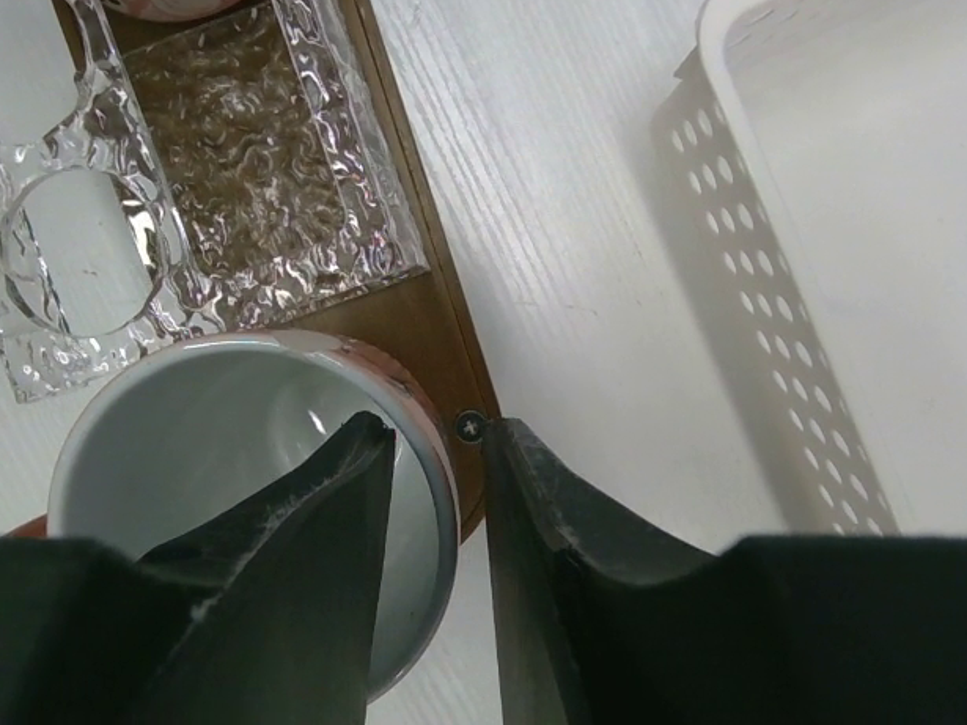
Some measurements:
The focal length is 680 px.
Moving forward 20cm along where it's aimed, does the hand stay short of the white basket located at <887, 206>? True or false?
false
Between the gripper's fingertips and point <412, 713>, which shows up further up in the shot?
the gripper's fingertips
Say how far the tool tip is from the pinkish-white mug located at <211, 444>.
6.1cm
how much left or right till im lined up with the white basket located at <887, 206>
16.3cm to the right
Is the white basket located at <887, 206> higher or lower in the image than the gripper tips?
higher
